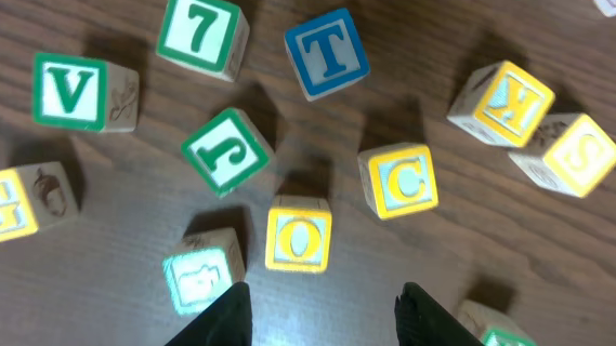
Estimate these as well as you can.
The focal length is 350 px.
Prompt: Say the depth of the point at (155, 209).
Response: About 19.1 cm from the camera.

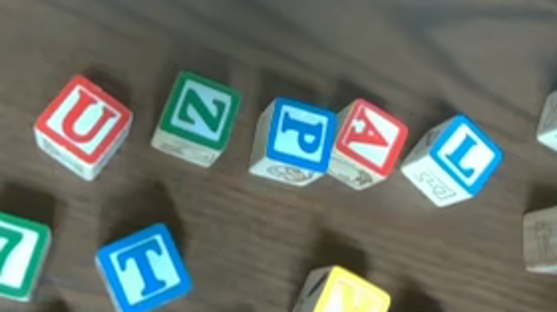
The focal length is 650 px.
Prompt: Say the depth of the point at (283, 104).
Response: About 29.4 cm from the camera.

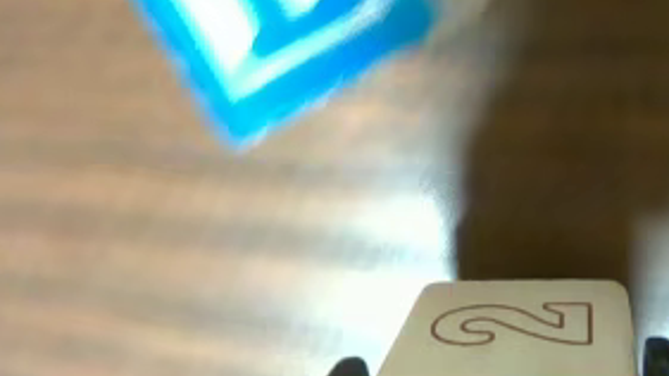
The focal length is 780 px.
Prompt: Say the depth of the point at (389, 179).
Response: About 12.3 cm from the camera.

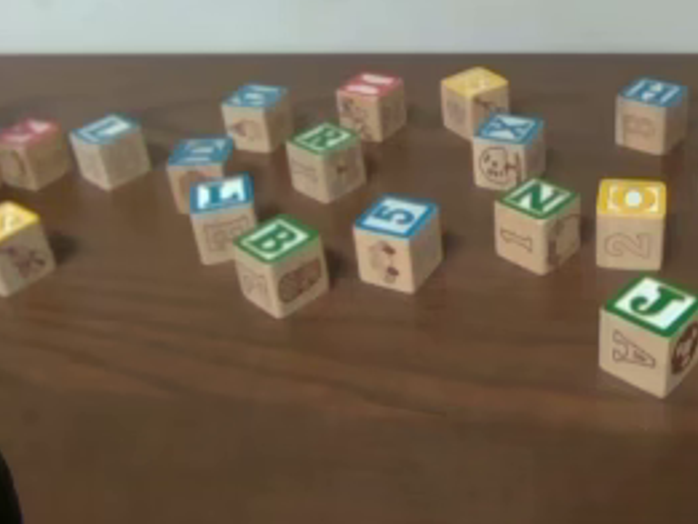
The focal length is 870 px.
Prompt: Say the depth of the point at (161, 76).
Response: About 64.7 cm from the camera.

